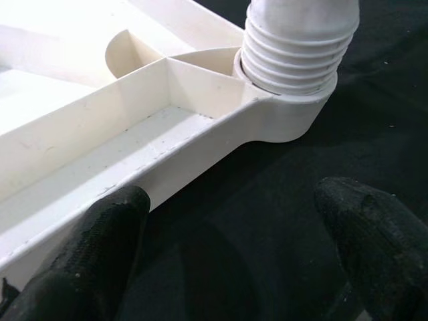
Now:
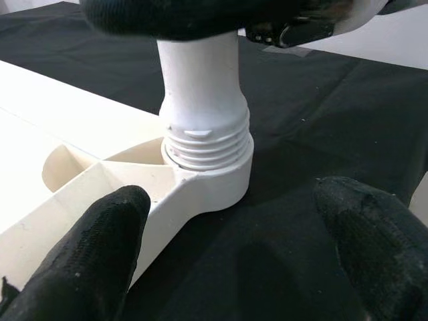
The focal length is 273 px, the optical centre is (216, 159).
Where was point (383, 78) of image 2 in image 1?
out of view
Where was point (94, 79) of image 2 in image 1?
out of view
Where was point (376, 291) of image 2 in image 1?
on the gripper
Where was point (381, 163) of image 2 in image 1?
out of view
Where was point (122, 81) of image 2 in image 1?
out of view
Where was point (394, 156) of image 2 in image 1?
out of view
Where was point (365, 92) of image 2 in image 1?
out of view
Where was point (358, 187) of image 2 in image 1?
on the gripper
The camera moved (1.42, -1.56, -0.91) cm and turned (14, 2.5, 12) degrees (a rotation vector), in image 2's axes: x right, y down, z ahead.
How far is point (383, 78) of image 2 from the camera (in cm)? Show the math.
Same point in image 1: out of view, so can't triangulate
Depth by eye: about 36.0 cm
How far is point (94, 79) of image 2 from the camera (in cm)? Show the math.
Same point in image 1: out of view, so can't triangulate
Depth by eye: about 41.4 cm
